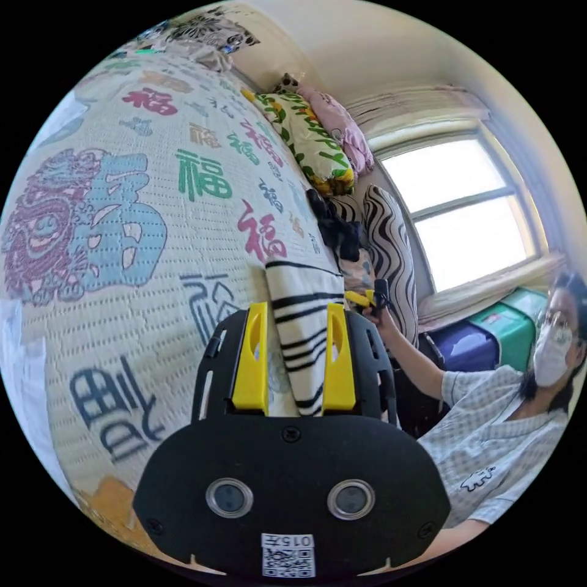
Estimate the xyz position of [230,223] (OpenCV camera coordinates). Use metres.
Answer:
(-0.093, -0.108, 0.215)

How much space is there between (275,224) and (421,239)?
1.52 metres

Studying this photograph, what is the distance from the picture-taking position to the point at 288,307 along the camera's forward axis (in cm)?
23.2

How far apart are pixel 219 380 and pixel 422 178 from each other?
78.49 inches

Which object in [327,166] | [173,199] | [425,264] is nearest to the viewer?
[173,199]

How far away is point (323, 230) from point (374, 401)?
2.146ft

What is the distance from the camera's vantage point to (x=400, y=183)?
121.5 cm

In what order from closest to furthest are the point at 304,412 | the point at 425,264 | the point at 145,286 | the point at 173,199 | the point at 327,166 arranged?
1. the point at 145,286
2. the point at 173,199
3. the point at 304,412
4. the point at 327,166
5. the point at 425,264

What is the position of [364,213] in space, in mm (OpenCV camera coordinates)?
(446, -581, 1004)

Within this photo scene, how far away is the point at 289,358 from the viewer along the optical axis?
0.741 feet

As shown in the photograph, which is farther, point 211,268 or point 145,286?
point 211,268

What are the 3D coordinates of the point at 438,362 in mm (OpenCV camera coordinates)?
(664, 288, 609)

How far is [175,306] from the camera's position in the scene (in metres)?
0.13

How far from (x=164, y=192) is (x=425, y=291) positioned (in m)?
1.49

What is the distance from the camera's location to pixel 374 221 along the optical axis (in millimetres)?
856

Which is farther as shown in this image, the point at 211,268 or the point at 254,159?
the point at 254,159

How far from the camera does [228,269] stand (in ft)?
0.64

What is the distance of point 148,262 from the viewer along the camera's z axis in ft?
0.38

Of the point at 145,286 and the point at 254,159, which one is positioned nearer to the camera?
the point at 145,286

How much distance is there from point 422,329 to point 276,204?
1123mm

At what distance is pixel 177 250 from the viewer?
0.14m

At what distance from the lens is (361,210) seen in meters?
1.03

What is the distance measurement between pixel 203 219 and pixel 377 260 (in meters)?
0.81
